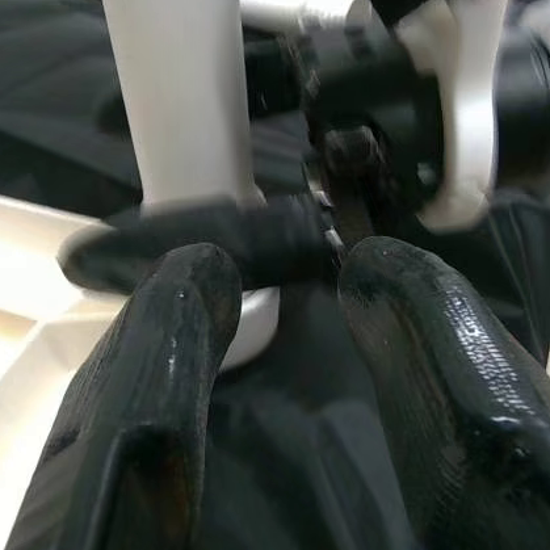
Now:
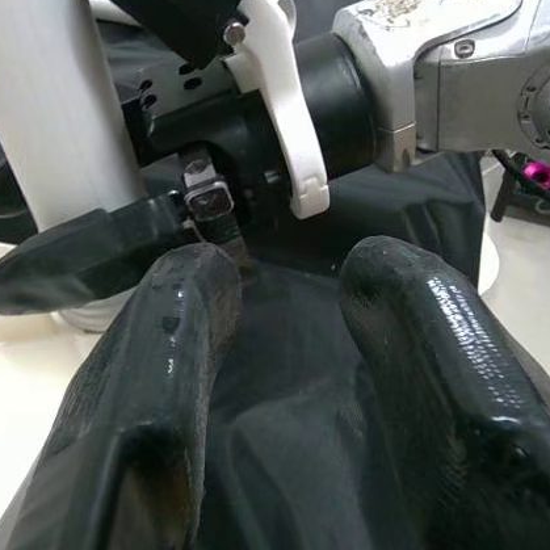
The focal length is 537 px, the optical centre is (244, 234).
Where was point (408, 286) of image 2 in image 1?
on the gripper
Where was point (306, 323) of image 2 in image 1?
hidden
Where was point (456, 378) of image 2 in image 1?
on the gripper
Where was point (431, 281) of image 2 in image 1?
on the gripper
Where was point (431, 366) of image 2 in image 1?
on the gripper
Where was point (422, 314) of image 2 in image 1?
on the gripper
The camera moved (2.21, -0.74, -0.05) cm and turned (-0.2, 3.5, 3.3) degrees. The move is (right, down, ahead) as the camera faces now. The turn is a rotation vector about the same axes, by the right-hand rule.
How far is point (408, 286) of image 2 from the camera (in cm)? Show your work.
In image 1: it moves with the camera, so can't triangulate
Estimated depth ≈ 7.4 cm
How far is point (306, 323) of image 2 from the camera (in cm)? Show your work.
In image 1: hidden, so can't triangulate
Estimated depth ≈ 22.4 cm
